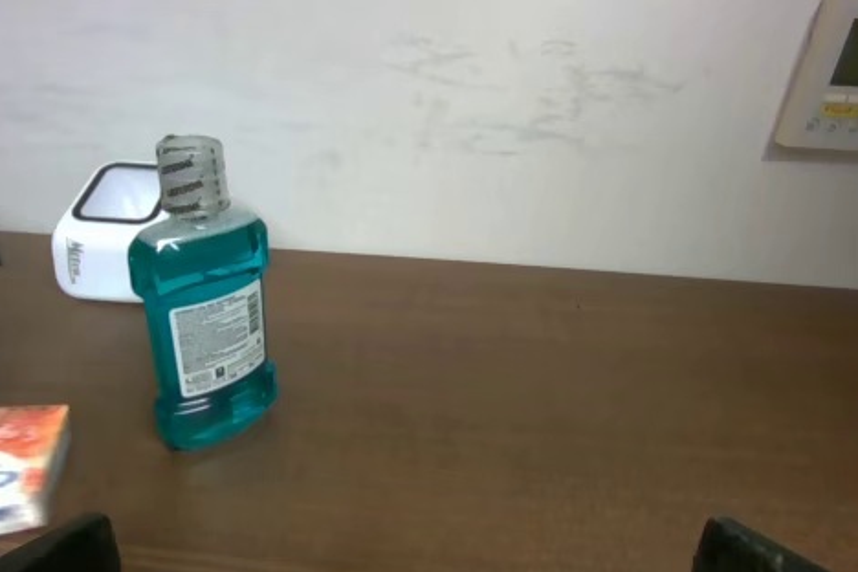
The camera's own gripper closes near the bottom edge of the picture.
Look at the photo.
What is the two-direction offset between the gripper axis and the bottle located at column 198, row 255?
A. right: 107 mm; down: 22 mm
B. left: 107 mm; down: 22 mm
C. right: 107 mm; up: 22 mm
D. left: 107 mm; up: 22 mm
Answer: B. left: 107 mm; down: 22 mm
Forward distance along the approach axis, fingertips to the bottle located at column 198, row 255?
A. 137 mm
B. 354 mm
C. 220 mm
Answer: C. 220 mm
